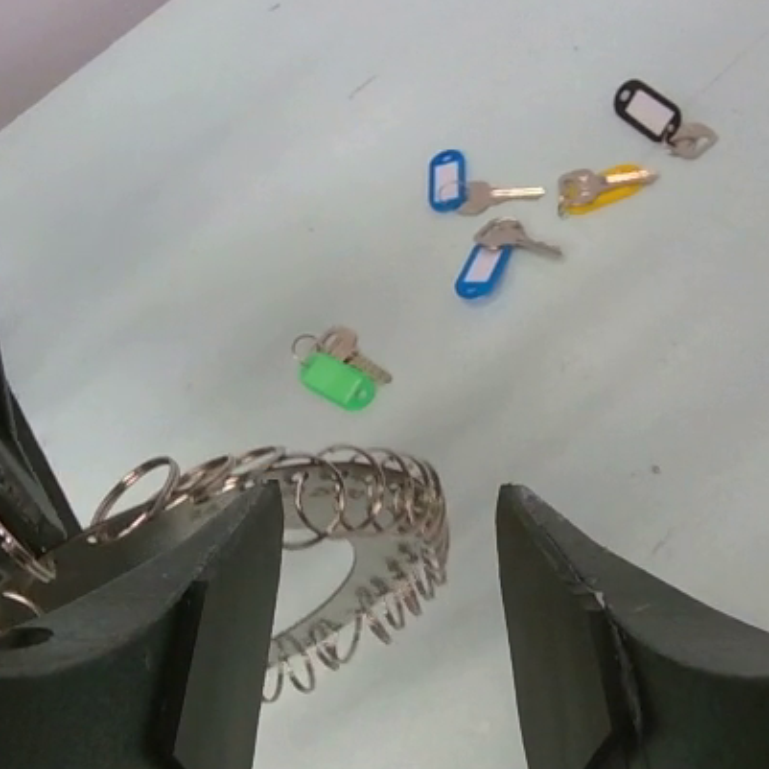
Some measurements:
- Would a block dropped immediately to the image-right of the green tag at (328, 376) crowd the space between the green tag at (328, 376) and the blue tag at (447, 169)? Format: JSON
- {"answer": "yes"}
- If the blue tag at (447, 169) and the green tag at (328, 376) swapped places, which way would the blue tag at (447, 169) have to move across the image, right or left? Format: JSON
- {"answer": "left"}
